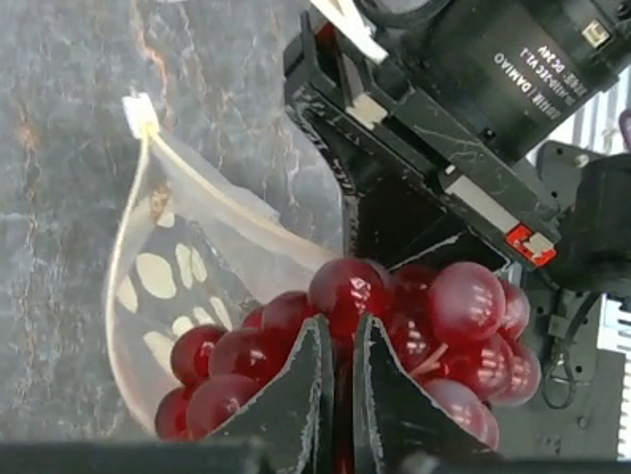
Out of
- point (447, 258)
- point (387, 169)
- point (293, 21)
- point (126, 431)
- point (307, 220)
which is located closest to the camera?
point (387, 169)

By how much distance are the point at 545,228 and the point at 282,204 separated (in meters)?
0.312

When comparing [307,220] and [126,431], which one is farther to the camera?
[307,220]

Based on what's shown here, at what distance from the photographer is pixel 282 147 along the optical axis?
1.646 feet

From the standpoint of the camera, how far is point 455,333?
15.9 cm

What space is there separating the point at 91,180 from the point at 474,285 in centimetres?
37.9

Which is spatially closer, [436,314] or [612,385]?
[436,314]

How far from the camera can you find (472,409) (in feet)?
0.476

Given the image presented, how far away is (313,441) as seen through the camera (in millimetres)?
78

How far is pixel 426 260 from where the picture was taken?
231mm

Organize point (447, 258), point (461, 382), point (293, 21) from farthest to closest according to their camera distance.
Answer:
point (293, 21), point (447, 258), point (461, 382)

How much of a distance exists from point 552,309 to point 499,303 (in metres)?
0.358

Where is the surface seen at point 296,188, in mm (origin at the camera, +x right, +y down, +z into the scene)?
(-14, -38, 496)

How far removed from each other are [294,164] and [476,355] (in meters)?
0.356

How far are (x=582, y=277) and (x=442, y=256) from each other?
0.239 m

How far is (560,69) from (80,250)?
1.240 ft

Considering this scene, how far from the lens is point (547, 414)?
0.480m

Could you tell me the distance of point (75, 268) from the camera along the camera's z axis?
458 millimetres

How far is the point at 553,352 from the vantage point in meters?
0.480

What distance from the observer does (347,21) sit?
0.169 m

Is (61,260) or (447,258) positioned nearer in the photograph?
(447,258)

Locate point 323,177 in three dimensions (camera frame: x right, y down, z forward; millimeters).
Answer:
(7, -47, 501)

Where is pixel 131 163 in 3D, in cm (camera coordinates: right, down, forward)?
(-13.8, -5.5, 48.1)
